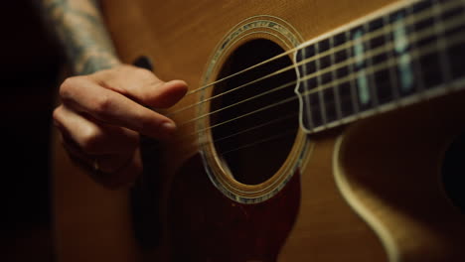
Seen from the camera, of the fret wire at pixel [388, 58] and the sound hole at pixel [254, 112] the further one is the sound hole.
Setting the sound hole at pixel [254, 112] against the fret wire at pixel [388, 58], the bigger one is the sound hole.
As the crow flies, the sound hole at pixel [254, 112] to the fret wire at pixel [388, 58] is 5.6 inches.
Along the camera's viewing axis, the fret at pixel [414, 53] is 14.1 inches out.
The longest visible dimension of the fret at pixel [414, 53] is 1.9 inches.
